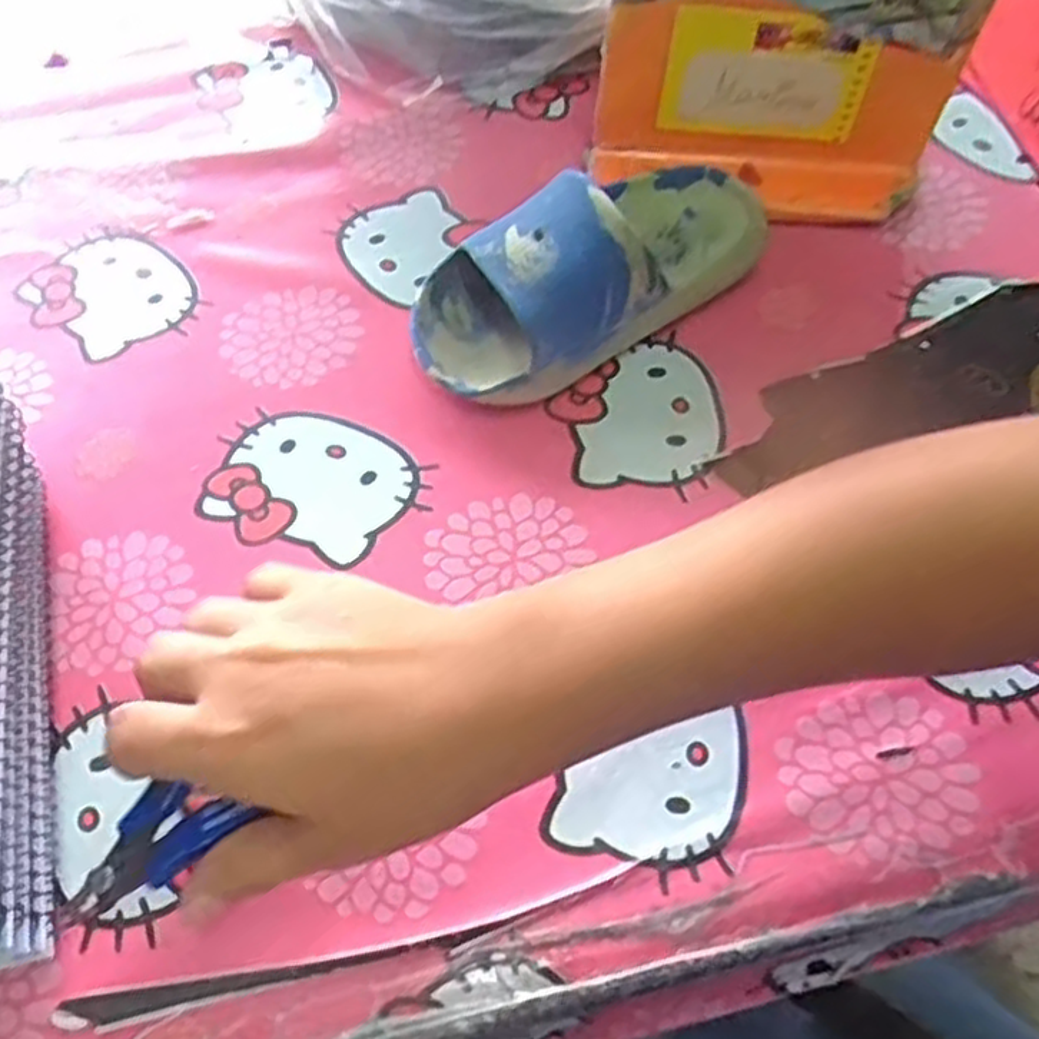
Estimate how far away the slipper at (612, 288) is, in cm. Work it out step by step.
Opposite edges: (424, 373), (740, 180)
Actual size across the view ≈ 16.5 cm
Size in pixels = √((740 - 424)² + (373 - 180)²) = 370 px
Focal length ≈ 940 px
Depth = focal length × actual size / size in pixels = 940 × 16.5 / 370 = 41.9 cm
